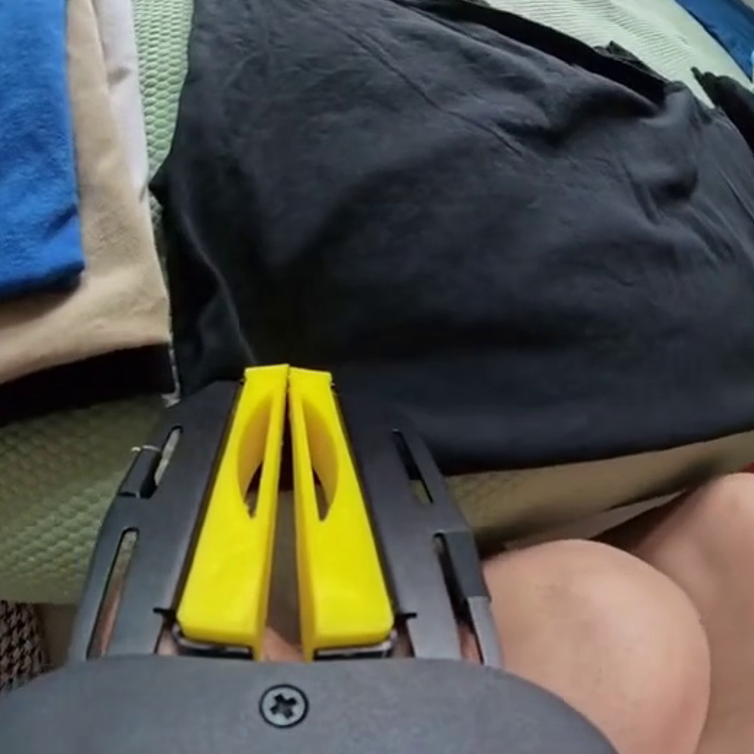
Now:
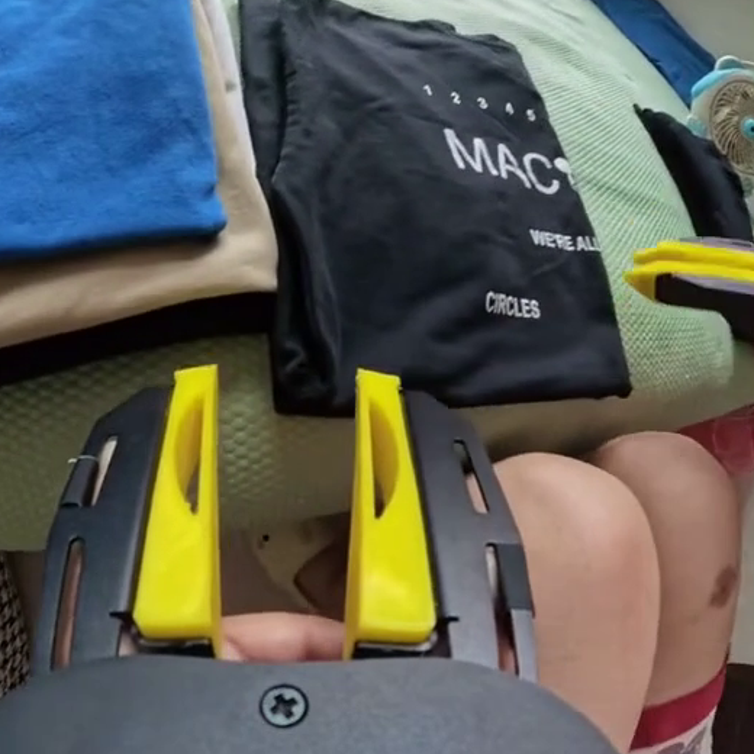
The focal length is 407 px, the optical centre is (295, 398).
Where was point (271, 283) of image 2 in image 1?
[149, 333]
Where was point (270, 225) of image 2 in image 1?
[153, 253]
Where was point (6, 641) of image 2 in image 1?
[12, 646]
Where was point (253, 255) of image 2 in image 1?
[111, 303]
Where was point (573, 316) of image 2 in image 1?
[623, 343]
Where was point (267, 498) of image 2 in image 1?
hidden
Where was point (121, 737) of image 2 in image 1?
on the gripper
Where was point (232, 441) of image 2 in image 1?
hidden
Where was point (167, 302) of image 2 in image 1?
[7, 374]
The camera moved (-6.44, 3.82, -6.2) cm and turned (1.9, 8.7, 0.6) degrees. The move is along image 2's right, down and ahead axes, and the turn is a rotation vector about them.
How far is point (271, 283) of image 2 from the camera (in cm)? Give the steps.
Same point in image 1: (149, 333)
Lens distortion: small
Corrected for the turn = (149, 333) rotated by (-1.9, -8.7, -0.6) degrees = (75, 345)
Parallax in x = 75 - 271 = -196 px
Pixels from centre = 75 - 295 = -220 px
Depth = (focal length * move right - pixels from centre * move ahead) / parallax = (407 * (-6.44) - (-220) * (-6.2)) / (-196) = (-2621.08 - 1364) / (-196) = -3985.08 / (-196) = 20.3 cm
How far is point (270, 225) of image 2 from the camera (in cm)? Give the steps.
Same point in image 1: (153, 253)
Lens distortion: too large to triangulate
Depth: about 19.7 cm
